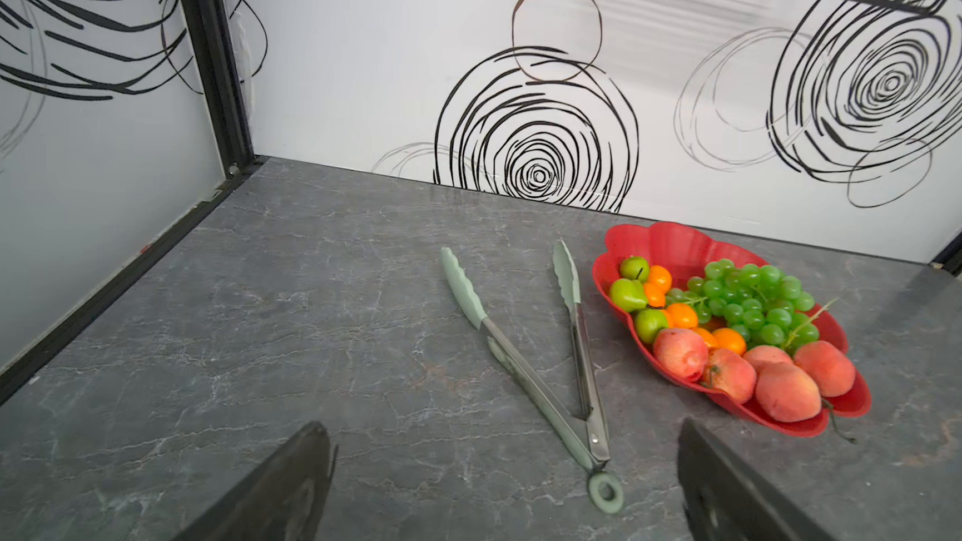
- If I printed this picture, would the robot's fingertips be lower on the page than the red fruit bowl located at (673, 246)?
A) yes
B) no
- A)
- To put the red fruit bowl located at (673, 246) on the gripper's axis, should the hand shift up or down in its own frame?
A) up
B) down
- B)
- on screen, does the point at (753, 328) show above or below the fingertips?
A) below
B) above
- B)
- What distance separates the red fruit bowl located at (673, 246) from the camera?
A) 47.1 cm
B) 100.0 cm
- A)
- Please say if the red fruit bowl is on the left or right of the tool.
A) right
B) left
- A)
